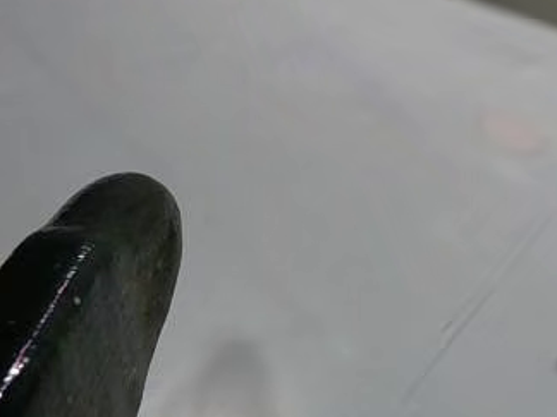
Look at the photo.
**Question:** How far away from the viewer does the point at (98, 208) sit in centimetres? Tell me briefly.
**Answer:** Seen from the camera, the point at (98, 208) lies at a depth of 8.8cm.

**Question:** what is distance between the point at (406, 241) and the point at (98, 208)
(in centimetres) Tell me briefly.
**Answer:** A straight line from the point at (406, 241) to the point at (98, 208) would be 24.5cm long.

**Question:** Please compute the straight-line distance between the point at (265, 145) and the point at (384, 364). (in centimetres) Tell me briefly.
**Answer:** The straight-line distance between the point at (265, 145) and the point at (384, 364) is 14.7cm.

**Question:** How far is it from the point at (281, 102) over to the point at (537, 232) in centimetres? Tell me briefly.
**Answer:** The point at (281, 102) and the point at (537, 232) sit about 16.1cm from each other.

